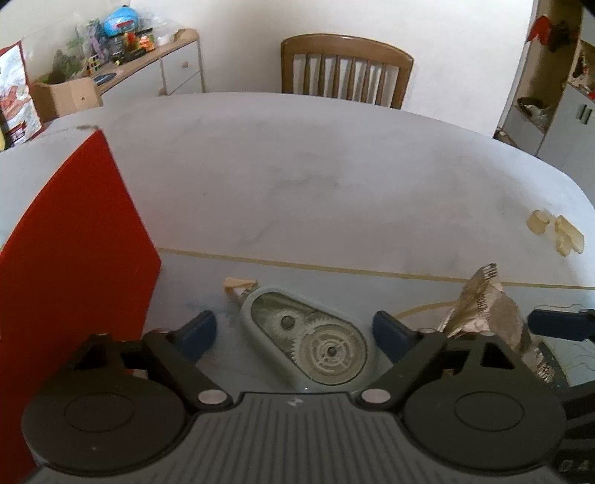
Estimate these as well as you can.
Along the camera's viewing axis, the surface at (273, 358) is 13.6 centimetres out.
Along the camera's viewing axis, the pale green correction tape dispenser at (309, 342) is 13.9 centimetres out.
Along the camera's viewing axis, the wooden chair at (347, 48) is 73.4 centimetres out.
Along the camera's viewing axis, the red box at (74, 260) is 9.1 centimetres out.
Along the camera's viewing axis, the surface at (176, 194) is 22.9 centimetres out.
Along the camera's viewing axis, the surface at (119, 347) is 8.2 centimetres out.
